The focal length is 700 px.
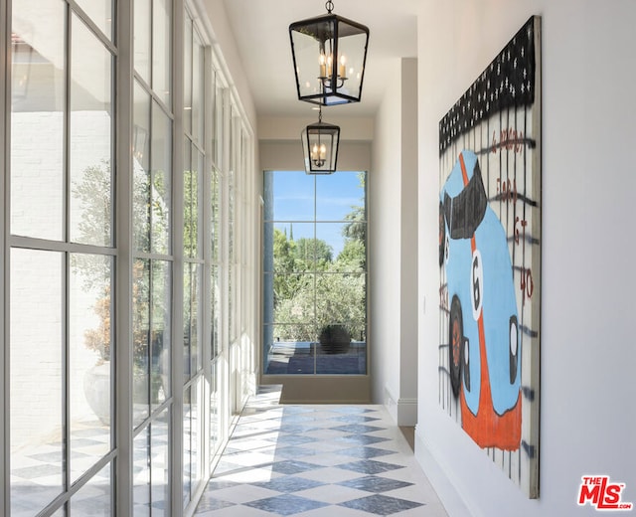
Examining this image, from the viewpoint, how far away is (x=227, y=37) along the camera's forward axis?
4895 mm

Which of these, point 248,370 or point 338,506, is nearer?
point 338,506

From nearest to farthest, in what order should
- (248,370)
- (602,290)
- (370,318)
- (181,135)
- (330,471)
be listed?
(602,290), (181,135), (330,471), (248,370), (370,318)

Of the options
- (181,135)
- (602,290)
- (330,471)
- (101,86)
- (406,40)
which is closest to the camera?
(602,290)

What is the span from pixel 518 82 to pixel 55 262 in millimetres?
1597

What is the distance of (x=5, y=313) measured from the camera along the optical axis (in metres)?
1.39

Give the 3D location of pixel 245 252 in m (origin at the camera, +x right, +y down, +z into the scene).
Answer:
(-0.72, -0.06, 7.00)

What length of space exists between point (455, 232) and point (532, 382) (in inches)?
49.1

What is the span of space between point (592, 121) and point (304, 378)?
7227 millimetres

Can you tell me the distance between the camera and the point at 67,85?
5.87 feet

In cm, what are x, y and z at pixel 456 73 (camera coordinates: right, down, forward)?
(69, -93, 349)

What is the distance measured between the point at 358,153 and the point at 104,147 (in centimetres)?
670

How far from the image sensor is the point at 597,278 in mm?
1742

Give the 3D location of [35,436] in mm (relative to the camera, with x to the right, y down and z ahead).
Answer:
(-632, 399, 1562)

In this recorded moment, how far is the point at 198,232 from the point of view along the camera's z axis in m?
3.95

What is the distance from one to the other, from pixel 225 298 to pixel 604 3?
3.92 m

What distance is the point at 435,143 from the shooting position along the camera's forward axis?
4.07 meters

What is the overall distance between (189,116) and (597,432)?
260 centimetres

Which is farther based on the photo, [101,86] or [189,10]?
[189,10]

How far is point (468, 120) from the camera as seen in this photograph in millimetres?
3113

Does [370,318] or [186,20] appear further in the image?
[370,318]

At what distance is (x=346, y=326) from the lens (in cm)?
873

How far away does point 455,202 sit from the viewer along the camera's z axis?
3369 millimetres
